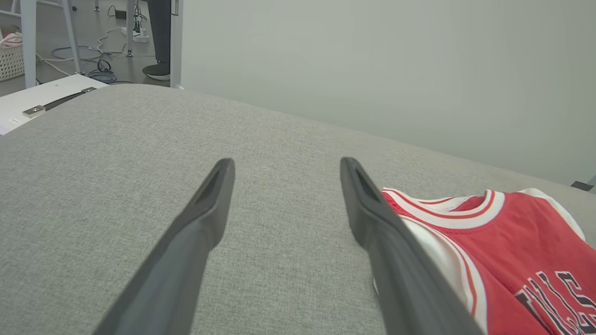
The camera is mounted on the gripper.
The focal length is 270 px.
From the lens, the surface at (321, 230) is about 26 centimeters away.
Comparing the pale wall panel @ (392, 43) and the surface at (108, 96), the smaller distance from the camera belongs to the surface at (108, 96).
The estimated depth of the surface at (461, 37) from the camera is 58 centimeters.
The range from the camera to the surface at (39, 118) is 32 centimeters.
